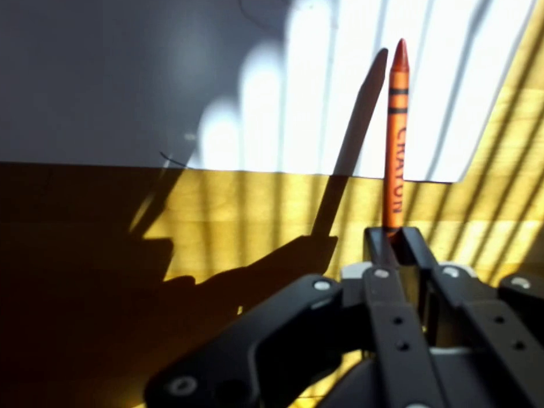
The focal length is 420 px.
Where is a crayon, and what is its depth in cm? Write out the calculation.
Pixel: (396, 147)
Opposite edges: (391, 233), (400, 39)
Size in the image = sqrt((400 - 391)^2 + (233 - 39)^2) = 194 px
True size ≈ 7.0 cm
Distance = focal length * true size / size in the image = 420 * 7.0 / 194 = 15.2 cm
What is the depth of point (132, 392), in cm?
25.6
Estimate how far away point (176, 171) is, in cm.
16.8
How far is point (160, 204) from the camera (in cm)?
17.7
